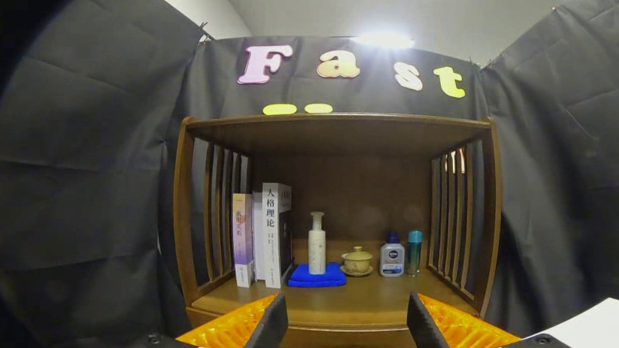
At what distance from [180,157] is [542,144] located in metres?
1.342

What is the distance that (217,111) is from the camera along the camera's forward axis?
124.4 centimetres

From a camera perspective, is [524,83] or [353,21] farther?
[353,21]

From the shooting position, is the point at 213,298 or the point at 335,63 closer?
the point at 213,298

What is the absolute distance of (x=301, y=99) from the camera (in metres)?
1.284

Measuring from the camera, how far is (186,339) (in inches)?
3.03

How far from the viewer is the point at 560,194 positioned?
62.9 cm

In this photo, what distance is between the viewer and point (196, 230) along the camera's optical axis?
3.067 feet

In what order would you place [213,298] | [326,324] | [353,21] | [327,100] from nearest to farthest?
1. [326,324]
2. [213,298]
3. [327,100]
4. [353,21]

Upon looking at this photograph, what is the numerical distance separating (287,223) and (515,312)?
1.024m

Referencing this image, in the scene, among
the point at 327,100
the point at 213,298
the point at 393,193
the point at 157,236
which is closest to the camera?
the point at 213,298

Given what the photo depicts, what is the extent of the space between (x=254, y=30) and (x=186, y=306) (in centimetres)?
342.2

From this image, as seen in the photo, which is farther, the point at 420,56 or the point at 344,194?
the point at 420,56

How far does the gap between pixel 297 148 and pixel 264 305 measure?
0.524 m

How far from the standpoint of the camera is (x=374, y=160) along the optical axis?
708 millimetres

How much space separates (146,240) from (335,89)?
122.7cm

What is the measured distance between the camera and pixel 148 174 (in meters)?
0.914

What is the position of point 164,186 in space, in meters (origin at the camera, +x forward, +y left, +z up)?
(0.984, 0.644, -0.043)

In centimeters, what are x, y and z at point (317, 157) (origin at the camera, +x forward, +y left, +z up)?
(73.3, -2.4, 5.4)

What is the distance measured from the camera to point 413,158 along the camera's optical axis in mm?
691

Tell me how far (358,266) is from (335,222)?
166 millimetres

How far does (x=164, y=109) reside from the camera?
3.480 feet

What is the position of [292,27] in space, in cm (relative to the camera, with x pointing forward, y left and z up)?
(268.1, 31.1, 213.7)
